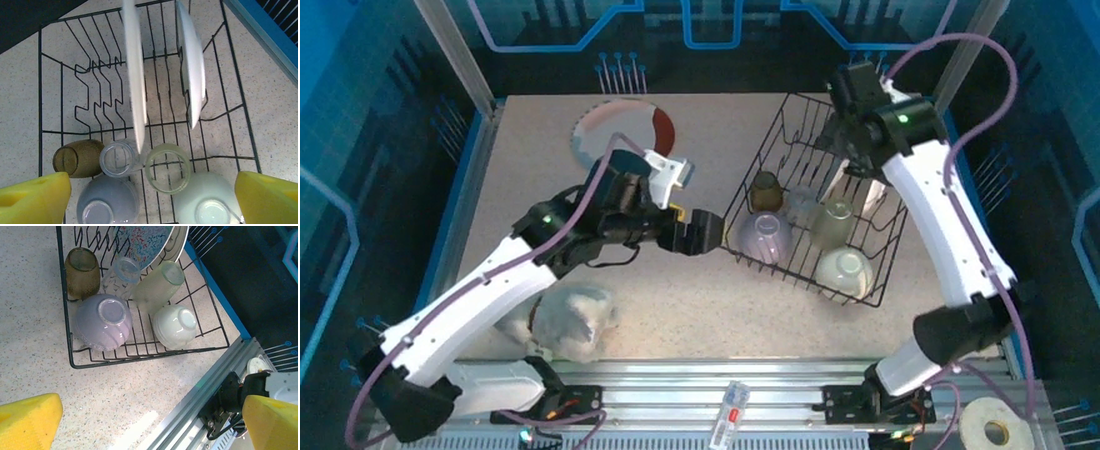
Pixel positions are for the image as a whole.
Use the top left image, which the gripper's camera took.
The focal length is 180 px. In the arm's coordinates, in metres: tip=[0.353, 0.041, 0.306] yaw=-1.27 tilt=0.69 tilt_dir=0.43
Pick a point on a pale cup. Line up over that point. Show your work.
Pale cup: at (167, 169)
Where the gripper would land: (167, 162)
Gap right in the image: about -0.001 m
Gap up in the image: about -0.013 m
Image right, in the arm's axes = (cos(yaw), sin(yaw)) = (cos(-1.27), sin(-1.27)) = (0.296, -0.955)
Image up, in the arm's axes = (-sin(yaw), cos(yaw)) = (0.955, 0.296)
Move = gap right * image right + gap up * image up = -0.001 * (0.296, -0.955) + (-0.013) * (0.955, 0.296) = (-0.013, -0.003) m
New position = tip + move = (0.353, 0.041) + (-0.013, -0.003) = (0.340, 0.038) m
Length of the move = sqrt((-0.013)^2 + (-0.003)^2) = 0.013 m
Already lined up (within 0.02 m)? 0.013 < 0.02, so yes
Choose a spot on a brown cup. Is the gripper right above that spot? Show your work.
Brown cup: at (77, 159)
Where the gripper would land: (167, 162)
Gap right in the image: about -0.141 m
Gap up in the image: about 0.008 m
Image right, in the arm's axes = (cos(yaw), sin(yaw)) = (cos(-1.27), sin(-1.27)) = (0.296, -0.955)
Image up, in the arm's axes = (-sin(yaw), cos(yaw)) = (0.955, 0.296)
Move = gap right * image right + gap up * image up = -0.141 * (0.296, -0.955) + 0.008 * (0.955, 0.296) = (-0.034, 0.137) m
New position = tip + move = (0.353, 0.041) + (-0.034, 0.137) = (0.319, 0.178) m
Length of the move = sqrt((-0.034)^2 + 0.137^2) = 0.141 m
Lined up (within 0.02 m)? 0.141 >= 0.02, so no
